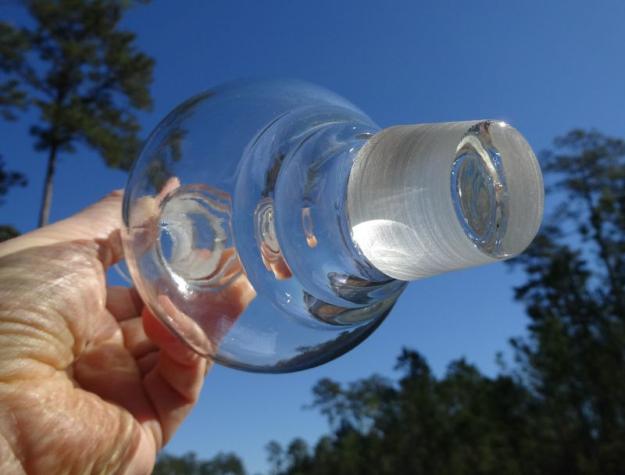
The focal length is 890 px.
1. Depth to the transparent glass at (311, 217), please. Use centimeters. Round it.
23 centimeters
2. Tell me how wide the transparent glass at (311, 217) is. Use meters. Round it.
0.08 meters
